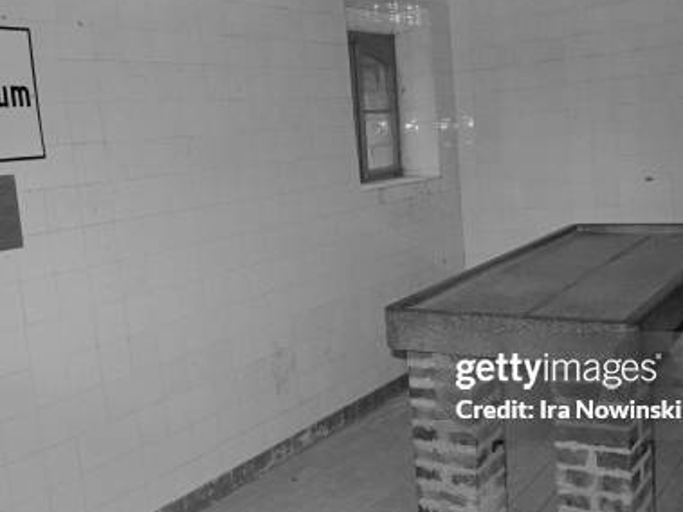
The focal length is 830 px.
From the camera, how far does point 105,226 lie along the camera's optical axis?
3817 millimetres

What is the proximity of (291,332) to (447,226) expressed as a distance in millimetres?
1986

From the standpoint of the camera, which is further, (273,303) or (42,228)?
(273,303)

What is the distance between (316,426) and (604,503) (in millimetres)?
2207

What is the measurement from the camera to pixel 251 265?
464cm

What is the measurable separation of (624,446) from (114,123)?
261 cm

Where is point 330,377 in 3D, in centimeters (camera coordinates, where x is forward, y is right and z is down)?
(531, -7, 78)

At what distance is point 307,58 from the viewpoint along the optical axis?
5059mm

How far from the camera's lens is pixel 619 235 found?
520 cm

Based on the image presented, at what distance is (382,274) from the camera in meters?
5.73

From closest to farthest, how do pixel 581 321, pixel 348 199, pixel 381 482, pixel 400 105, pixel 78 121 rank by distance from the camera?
pixel 581 321 < pixel 78 121 < pixel 381 482 < pixel 348 199 < pixel 400 105

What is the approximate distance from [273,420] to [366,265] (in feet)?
4.23

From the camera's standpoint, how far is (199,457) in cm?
435

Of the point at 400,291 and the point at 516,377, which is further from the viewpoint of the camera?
the point at 400,291

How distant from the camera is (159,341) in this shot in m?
4.12

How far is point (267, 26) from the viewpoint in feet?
15.6

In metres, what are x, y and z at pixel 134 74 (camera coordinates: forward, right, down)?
(3.94, -0.98, -0.86)

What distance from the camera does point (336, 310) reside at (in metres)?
5.31

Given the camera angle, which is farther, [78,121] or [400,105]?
[400,105]

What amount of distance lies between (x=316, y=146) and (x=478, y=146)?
1.87 m

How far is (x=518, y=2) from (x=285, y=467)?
148 inches

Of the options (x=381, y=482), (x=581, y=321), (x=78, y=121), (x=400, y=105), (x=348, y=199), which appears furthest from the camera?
(x=400, y=105)

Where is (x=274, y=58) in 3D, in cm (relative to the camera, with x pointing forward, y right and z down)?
(480, -38, -114)
